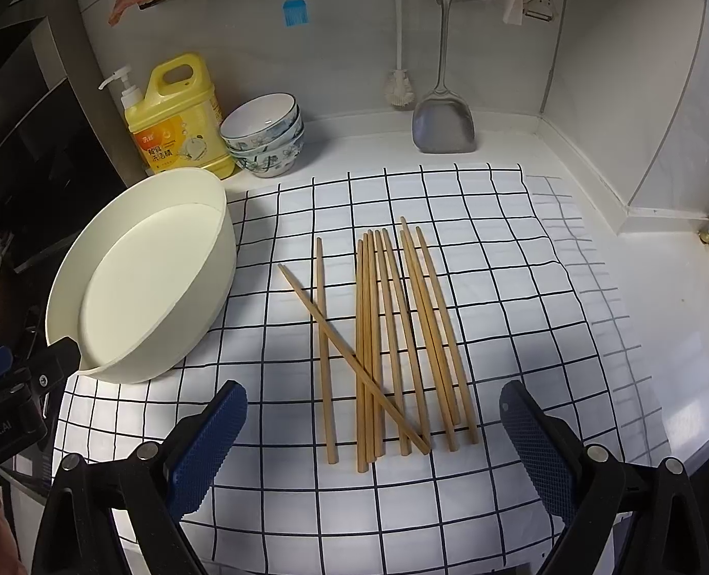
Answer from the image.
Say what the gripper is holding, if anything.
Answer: The gripper isn't holding anything.
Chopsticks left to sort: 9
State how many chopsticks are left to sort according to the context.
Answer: 9 chopsticks
Please report the distance between the lens and pixel (383, 373). (Unit: centimeters) No need to be exact.
Answer: 27
Compare the depth of pixel (473, 281) and the hanging spatula at (444, 114); which is closer to the camera?
Answer: pixel (473, 281)
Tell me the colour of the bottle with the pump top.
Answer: The bottle is yellow.
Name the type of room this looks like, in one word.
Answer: Kitchen
